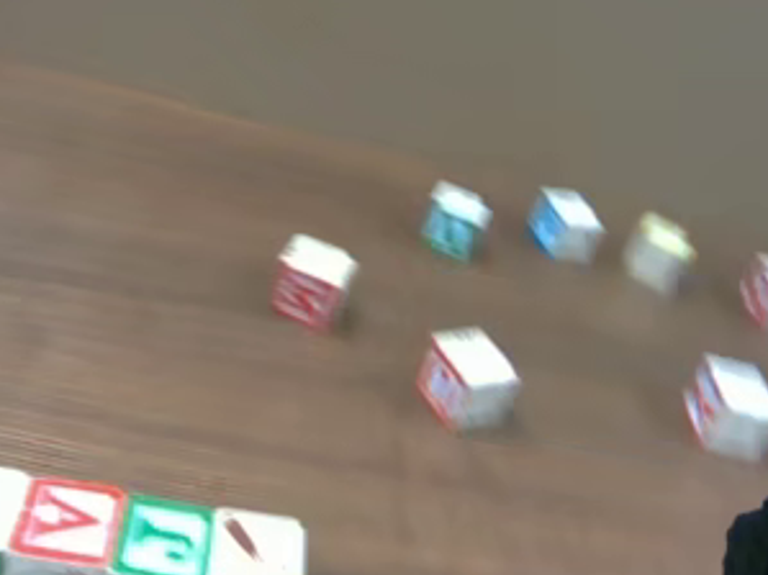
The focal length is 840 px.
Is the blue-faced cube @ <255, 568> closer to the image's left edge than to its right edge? Yes.
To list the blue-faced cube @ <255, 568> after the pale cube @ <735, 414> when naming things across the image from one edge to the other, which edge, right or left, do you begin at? Right.
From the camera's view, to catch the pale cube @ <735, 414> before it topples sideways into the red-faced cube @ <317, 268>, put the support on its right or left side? Left.
